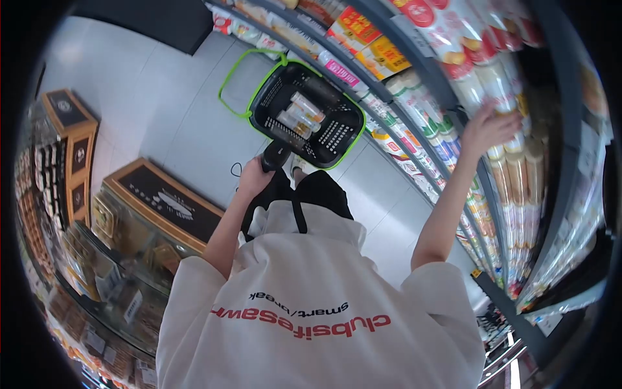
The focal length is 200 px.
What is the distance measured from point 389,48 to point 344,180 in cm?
120.0

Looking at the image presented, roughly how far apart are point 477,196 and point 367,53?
848mm

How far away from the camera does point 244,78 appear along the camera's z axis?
111.5cm

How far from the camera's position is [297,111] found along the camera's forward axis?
45.52 inches

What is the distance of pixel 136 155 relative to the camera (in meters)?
1.13

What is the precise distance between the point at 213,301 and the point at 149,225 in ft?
3.06

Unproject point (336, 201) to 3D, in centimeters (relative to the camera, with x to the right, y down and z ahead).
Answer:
(7.5, 4.6, 75.1)

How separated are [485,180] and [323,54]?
29.19 inches

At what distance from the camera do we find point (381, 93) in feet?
1.97

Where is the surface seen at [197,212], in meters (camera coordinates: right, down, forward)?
(-0.798, 0.150, 1.142)

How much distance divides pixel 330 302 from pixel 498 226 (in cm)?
89.6

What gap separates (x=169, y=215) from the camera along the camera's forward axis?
3.008 feet

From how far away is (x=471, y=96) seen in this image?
0.885 feet

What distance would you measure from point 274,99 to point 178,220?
36.89 inches

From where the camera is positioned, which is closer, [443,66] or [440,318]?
[440,318]

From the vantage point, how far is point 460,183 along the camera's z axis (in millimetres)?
316

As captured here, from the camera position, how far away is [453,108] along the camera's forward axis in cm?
34.6

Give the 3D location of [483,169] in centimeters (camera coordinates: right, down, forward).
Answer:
(49.4, -6.1, 42.8)

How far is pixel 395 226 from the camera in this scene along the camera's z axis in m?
1.86
